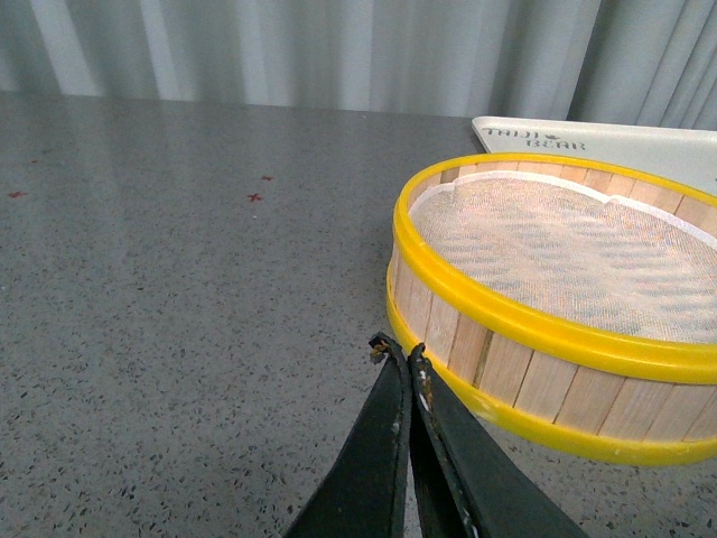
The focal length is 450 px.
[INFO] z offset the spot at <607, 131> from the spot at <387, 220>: 25.9 centimeters.
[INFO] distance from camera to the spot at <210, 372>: 23.1 centimeters.
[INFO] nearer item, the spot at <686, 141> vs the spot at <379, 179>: The spot at <379, 179>.
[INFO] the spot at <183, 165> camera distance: 47.4 centimeters.
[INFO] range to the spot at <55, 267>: 30.5 centimeters.
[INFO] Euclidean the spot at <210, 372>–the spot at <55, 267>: 16.1 centimeters.
